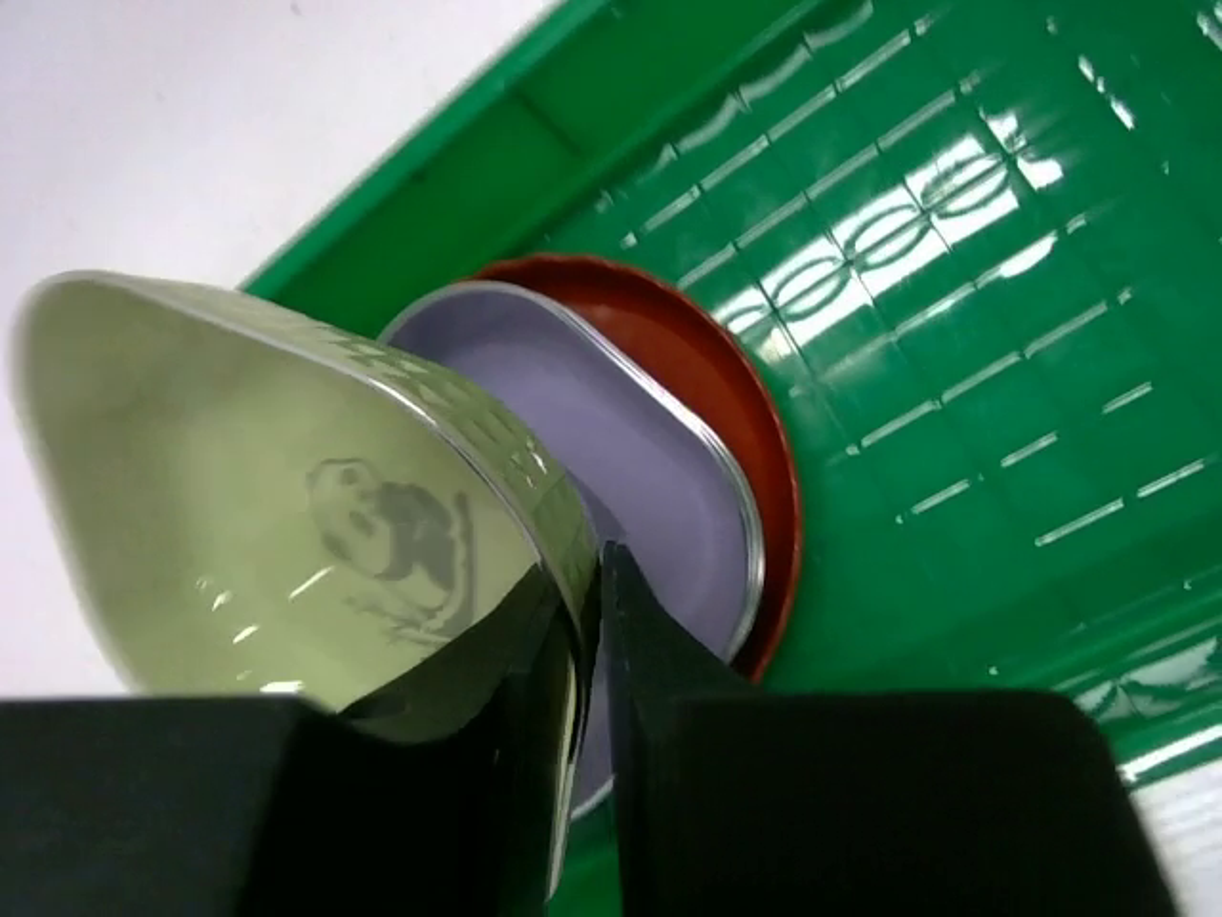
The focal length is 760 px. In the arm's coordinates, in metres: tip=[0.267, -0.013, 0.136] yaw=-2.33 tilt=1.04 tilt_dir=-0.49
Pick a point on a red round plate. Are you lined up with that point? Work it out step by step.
Red round plate: pixel (638, 314)
Spot straight below the gripper: (700, 555)
Error right in the image ≈ -0.028 m
Error up in the image ≈ 0.080 m
Image right, in the arm's axes = (cos(yaw), sin(yaw)) = (cos(-2.33), sin(-2.33)) = (-0.688, -0.725)
Image up, in the arm's axes = (-sin(yaw), cos(yaw)) = (0.725, -0.688)
Move = error right × image right + error up × image up = -0.028 × (-0.688, -0.725) + 0.080 × (0.725, -0.688) = (0.077, -0.035) m
New position = tip + move = (0.267, -0.013) + (0.077, -0.035) = (0.344, -0.048) m
Distance to move = √(0.077² + (-0.035)²) = 0.085 m
Lined up (within 0.02 m)? 0.085 ≥ 0.02, so no
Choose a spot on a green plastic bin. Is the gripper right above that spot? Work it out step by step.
Green plastic bin: pixel (944, 211)
Spot straight below the gripper: (700, 555)
Error right in the image ≈ 0.068 m
Error up in the image ≈ 0.104 m
Image right, in the arm's axes = (cos(yaw), sin(yaw)) = (cos(-2.33), sin(-2.33)) = (-0.688, -0.725)
Image up, in the arm's axes = (-sin(yaw), cos(yaw)) = (0.725, -0.688)
Move = error right × image right + error up × image up = 0.068 × (-0.688, -0.725) + 0.104 × (0.725, -0.688) = (0.029, -0.121) m
New position = tip + move = (0.267, -0.013) + (0.029, -0.121) = (0.296, -0.134) m
Distance to move = √(0.029² + (-0.121)²) = 0.124 m
Lined up (within 0.02 m)? 0.124 ≥ 0.02, so no
